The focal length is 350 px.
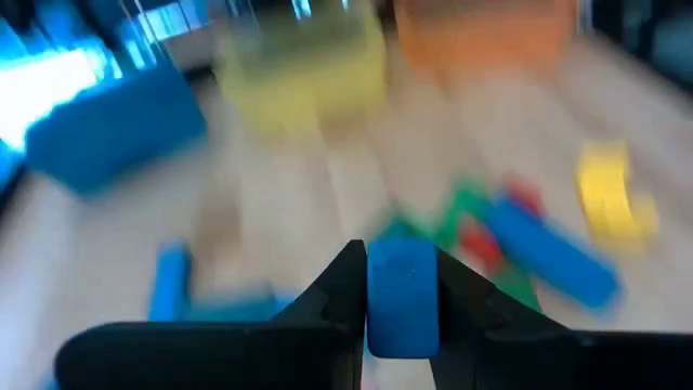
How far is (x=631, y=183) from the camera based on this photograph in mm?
273

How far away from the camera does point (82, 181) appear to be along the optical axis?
0.39 metres

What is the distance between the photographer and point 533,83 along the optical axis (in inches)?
14.49

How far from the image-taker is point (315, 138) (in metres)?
0.38

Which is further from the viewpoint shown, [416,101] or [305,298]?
[416,101]

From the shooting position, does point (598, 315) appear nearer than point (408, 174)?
Yes

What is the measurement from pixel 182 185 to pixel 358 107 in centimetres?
21.3

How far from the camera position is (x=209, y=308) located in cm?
26.3

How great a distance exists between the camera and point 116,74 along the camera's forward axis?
0.38m

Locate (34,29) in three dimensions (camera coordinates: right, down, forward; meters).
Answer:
(-0.271, -0.145, 0.299)

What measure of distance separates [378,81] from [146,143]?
27.7 cm

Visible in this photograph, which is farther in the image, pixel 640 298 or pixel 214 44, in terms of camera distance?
pixel 214 44

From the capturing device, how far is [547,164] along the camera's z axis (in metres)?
0.30

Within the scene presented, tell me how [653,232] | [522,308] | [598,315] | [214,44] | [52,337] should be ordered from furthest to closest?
[214,44] → [52,337] → [653,232] → [598,315] → [522,308]

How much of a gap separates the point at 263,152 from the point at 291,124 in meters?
0.05

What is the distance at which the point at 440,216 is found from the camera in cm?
26.6

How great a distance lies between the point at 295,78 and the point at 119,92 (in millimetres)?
182

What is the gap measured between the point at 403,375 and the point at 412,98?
0.29 meters

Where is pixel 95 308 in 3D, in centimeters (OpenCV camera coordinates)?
(-22.0, 9.5, 30.1)

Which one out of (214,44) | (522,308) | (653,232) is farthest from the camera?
(214,44)

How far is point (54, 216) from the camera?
0.39 m

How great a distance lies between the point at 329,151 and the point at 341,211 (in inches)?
3.20

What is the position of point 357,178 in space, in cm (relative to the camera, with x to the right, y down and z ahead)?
(0.8, -2.0, 33.4)
